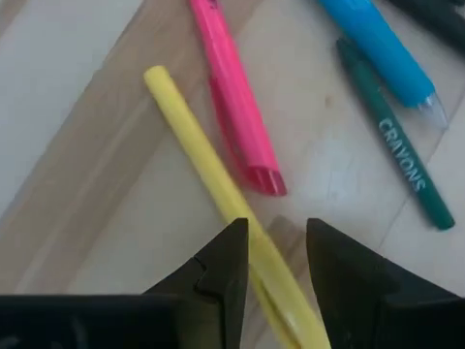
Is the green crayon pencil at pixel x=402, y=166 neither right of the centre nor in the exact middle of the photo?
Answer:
No.
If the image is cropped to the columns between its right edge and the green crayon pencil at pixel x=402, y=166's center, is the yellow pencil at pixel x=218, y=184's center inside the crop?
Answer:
No.
